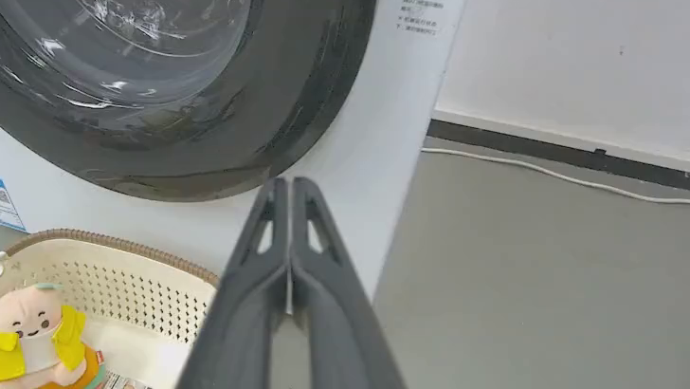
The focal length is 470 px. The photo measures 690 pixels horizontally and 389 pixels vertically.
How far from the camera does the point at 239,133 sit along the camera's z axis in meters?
0.398

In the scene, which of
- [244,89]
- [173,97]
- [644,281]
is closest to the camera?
[244,89]

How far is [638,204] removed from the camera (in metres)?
0.953

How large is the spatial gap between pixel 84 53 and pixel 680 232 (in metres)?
1.010

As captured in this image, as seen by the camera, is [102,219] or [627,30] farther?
[627,30]

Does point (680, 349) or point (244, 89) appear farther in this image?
point (680, 349)

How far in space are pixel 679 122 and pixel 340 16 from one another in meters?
0.857

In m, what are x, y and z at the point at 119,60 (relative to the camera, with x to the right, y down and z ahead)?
(-0.242, -0.145, 0.463)

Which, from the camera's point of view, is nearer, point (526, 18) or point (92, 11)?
point (92, 11)

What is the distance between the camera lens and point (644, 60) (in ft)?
2.793

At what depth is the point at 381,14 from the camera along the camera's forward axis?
1.131ft

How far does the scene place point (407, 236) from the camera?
2.669ft

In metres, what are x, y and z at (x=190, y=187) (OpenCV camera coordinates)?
(-0.154, -0.007, 0.446)

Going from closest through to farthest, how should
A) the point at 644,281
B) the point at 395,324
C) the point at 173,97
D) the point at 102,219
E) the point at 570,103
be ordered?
the point at 173,97 → the point at 102,219 → the point at 395,324 → the point at 644,281 → the point at 570,103

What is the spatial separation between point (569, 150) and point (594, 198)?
0.341 ft

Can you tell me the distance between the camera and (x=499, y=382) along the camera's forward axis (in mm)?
652

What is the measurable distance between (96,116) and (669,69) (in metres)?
0.921

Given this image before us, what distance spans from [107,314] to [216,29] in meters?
0.411

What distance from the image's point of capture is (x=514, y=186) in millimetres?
947

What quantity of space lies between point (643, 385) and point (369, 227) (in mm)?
469

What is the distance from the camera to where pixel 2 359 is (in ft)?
1.416

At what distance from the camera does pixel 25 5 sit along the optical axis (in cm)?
42.1

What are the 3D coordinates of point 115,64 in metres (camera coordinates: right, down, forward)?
(-0.246, -0.140, 0.460)
